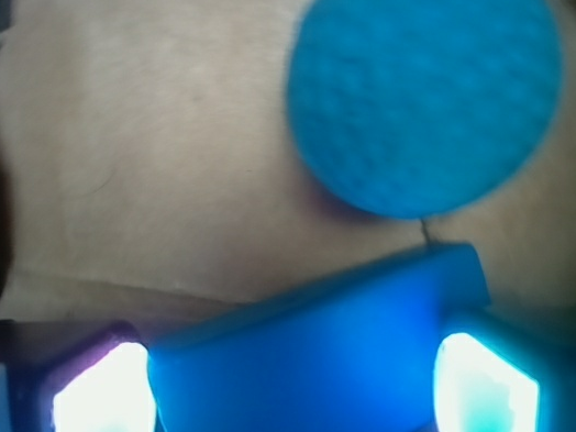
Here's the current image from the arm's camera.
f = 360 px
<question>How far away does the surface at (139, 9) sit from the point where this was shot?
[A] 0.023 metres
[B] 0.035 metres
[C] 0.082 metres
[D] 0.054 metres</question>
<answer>[C] 0.082 metres</answer>
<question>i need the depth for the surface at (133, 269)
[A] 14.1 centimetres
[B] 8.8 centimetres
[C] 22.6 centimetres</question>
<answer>[B] 8.8 centimetres</answer>
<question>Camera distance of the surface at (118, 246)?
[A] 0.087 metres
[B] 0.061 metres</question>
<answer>[A] 0.087 metres</answer>
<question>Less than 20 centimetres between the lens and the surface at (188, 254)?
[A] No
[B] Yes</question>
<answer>[B] Yes</answer>
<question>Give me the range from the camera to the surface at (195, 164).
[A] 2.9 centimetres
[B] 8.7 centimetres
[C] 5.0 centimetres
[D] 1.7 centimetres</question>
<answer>[B] 8.7 centimetres</answer>
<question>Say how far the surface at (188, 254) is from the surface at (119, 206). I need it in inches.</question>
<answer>0.8 inches.</answer>
